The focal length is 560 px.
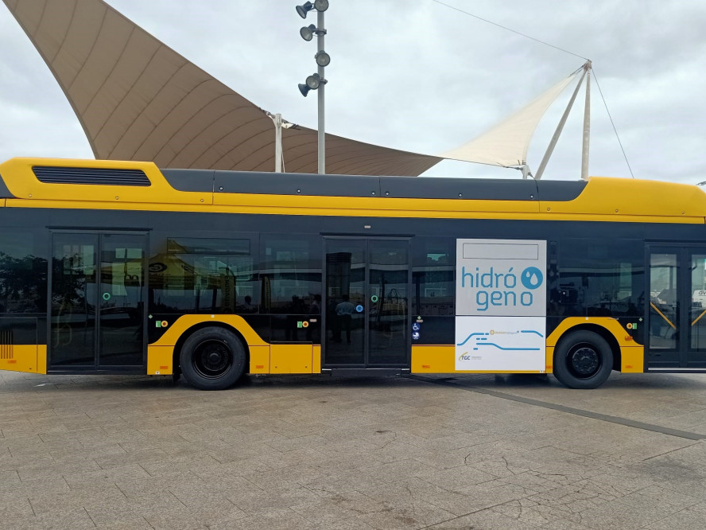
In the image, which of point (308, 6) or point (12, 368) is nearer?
point (12, 368)

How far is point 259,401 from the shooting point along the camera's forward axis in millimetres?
7630

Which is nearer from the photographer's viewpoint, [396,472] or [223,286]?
[396,472]

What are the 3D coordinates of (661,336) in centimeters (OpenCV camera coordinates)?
(479, 110, 867)

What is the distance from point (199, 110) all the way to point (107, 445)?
23.7m

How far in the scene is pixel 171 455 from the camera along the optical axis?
204 inches

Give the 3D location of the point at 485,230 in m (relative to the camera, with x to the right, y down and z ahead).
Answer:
(2.04, -0.53, 8.64)

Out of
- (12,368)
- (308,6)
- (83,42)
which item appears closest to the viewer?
(12,368)

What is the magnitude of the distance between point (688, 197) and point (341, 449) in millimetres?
7033

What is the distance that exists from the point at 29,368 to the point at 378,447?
5447 millimetres

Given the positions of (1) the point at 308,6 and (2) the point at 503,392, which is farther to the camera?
(1) the point at 308,6

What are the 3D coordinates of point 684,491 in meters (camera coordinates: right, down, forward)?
(2.57, 1.76, 4.34)

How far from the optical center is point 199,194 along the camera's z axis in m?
8.38

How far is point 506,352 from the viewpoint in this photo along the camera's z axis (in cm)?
858

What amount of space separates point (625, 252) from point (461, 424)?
430 cm

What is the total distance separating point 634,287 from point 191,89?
21.3 metres

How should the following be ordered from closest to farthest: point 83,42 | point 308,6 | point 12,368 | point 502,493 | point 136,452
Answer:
1. point 502,493
2. point 136,452
3. point 12,368
4. point 308,6
5. point 83,42

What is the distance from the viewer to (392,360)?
8.39 meters

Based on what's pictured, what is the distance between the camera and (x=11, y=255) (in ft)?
26.3

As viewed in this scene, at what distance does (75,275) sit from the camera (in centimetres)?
809

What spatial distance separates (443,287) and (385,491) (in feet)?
15.1

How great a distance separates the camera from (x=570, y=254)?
341 inches

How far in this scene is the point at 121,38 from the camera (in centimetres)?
2113
